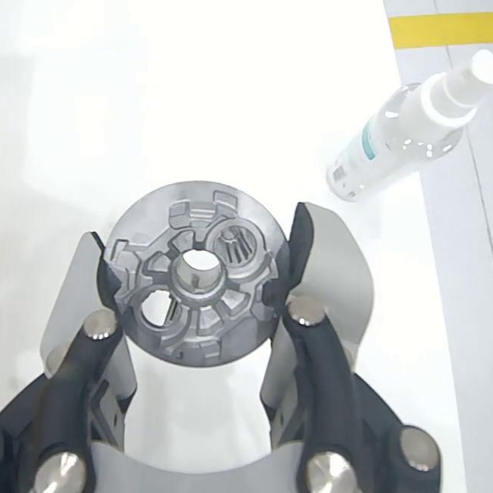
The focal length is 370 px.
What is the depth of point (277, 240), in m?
0.104
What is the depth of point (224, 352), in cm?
10.2
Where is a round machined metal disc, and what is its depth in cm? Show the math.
Pixel: (166, 250)
Endpoints: (179, 183), (223, 364)
Apparent size = sqrt((223 - 179)**2 + (364 - 183)**2) = 186 px
Real size ~ 5.3 cm
Depth = focal length * real size / apparent size = 370 * 5.3 / 186 = 10.5 cm
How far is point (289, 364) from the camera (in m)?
0.081
